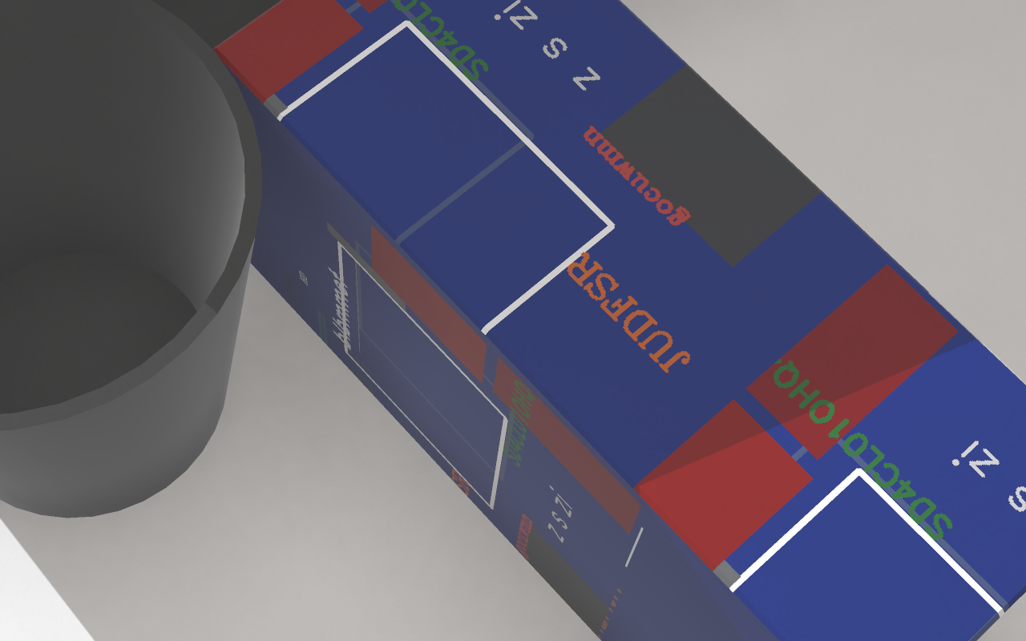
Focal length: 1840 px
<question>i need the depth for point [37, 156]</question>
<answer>Approximately 38.3 cm</answer>
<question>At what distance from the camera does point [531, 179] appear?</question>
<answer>Approximately 33.0 cm</answer>
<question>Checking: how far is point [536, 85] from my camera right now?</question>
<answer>Approximately 33.7 cm</answer>
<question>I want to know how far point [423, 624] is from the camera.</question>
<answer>Approximately 39.0 cm</answer>
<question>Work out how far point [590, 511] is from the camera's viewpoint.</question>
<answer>Approximately 33.6 cm</answer>
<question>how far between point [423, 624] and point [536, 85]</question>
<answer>Approximately 12.2 cm</answer>
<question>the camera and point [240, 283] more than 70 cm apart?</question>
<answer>No</answer>
